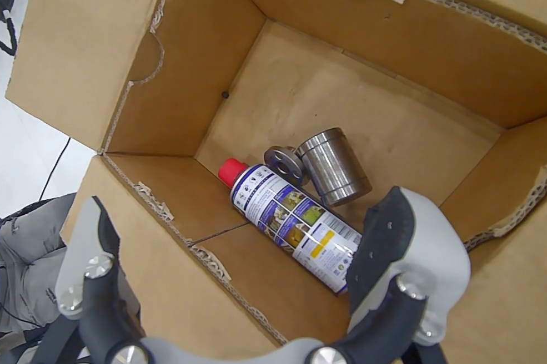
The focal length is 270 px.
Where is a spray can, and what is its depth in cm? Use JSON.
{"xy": [295, 218], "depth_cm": 27.3}
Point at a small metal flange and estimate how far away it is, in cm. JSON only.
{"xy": [286, 162], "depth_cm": 30.1}
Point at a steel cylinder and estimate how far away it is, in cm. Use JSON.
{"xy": [334, 174], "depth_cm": 26.6}
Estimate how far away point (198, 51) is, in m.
0.291
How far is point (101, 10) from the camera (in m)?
0.235
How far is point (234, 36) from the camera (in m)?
0.316
